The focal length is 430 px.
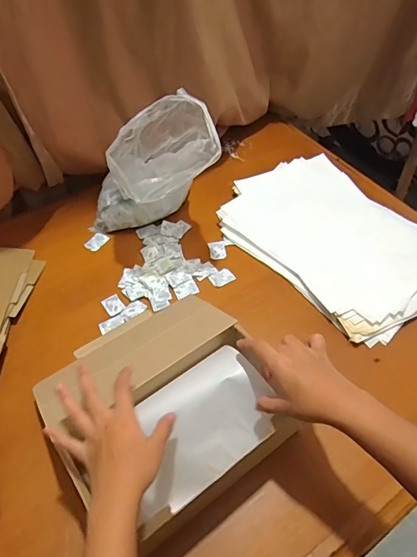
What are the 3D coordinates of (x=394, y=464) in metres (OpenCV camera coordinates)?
(0.170, 0.169, 0.389)

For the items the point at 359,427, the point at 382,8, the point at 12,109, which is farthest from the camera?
the point at 382,8

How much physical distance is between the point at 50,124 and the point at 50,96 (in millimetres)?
46

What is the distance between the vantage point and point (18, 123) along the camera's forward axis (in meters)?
0.66

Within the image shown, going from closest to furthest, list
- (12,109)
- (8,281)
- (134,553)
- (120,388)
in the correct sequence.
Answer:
(134,553) < (120,388) < (12,109) < (8,281)

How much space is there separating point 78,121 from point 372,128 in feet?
5.00

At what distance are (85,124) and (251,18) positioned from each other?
382 millimetres

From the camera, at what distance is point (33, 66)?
643mm

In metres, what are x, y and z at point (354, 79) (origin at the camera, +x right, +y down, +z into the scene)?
(0.360, -0.491, 1.054)

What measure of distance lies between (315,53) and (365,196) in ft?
1.12

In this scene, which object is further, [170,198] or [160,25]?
[170,198]

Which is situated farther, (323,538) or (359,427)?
(323,538)

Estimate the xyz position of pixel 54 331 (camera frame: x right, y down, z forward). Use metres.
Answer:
(-0.249, 0.085, 0.690)

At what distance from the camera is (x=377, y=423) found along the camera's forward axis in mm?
400

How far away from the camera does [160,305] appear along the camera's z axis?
70.9 cm

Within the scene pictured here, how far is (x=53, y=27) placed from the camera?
0.64m

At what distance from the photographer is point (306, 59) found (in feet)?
3.04

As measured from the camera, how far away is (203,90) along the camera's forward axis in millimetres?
769

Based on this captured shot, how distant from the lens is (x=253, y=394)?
0.53 metres

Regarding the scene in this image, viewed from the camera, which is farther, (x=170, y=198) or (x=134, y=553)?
(x=170, y=198)

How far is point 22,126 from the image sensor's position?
662 millimetres

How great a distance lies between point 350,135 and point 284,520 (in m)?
1.87

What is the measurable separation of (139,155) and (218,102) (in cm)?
19.4
